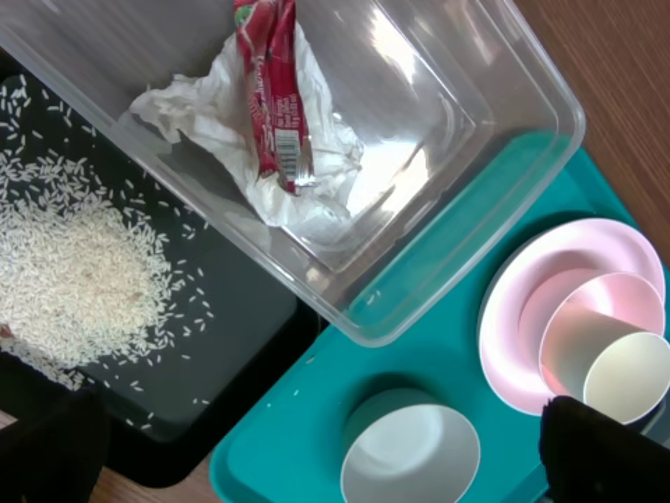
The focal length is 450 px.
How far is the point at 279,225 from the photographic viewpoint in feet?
1.02

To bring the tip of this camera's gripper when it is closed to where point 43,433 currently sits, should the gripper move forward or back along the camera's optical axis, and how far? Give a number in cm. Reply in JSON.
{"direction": "back", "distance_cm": 2.2}

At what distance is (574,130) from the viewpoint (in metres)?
0.26

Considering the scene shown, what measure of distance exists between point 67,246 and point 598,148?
16.53 inches

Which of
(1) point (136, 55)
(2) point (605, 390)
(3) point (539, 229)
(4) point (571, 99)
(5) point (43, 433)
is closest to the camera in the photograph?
(5) point (43, 433)

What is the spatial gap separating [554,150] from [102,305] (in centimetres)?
31.8

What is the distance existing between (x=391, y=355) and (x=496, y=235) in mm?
166

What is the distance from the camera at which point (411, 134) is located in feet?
1.11

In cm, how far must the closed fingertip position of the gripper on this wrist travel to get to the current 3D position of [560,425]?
4.7

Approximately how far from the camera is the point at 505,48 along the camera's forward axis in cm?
25.7

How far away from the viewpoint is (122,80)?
287mm

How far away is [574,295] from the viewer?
38.7cm

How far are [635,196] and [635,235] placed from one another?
40mm

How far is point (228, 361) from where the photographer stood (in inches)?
14.06

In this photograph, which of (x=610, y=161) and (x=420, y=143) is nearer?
(x=420, y=143)

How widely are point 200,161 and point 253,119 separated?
4.9cm

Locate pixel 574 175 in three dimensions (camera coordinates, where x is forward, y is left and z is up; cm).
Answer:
(37.9, -19.9, 6.3)

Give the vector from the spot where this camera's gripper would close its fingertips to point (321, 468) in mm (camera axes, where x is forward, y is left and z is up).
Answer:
(310, 10, -161)

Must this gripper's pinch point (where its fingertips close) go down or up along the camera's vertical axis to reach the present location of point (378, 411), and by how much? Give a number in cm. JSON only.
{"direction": "down", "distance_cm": 9.7}

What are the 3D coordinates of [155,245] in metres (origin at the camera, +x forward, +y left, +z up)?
(0.320, 0.128, 0.004)

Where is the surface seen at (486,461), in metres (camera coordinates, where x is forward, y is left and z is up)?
(0.447, -0.149, -0.208)

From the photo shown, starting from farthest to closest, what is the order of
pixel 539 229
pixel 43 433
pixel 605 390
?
pixel 539 229 > pixel 605 390 > pixel 43 433

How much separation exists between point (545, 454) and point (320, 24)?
29.1 cm

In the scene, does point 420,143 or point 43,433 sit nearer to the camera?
point 43,433

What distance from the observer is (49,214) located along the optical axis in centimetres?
29.8

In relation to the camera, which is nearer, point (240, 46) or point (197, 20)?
point (240, 46)

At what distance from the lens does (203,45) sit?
0.29m
